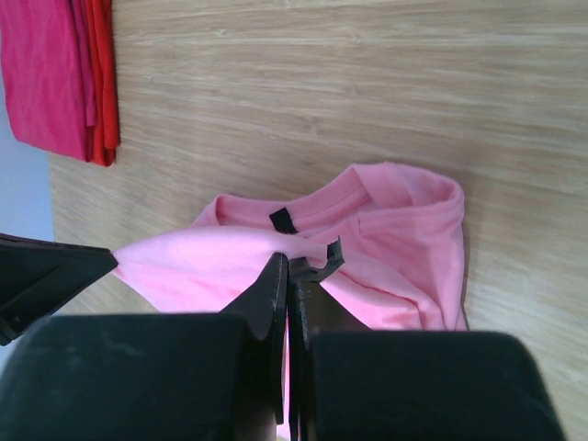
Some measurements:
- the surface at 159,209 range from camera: 380 millimeters
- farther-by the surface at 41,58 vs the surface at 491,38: 232 millimeters
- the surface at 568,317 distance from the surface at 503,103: 110 millimeters
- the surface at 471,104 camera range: 185 millimeters
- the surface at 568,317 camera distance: 175 millimeters
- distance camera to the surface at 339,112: 233 millimeters
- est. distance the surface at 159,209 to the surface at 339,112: 235 millimeters
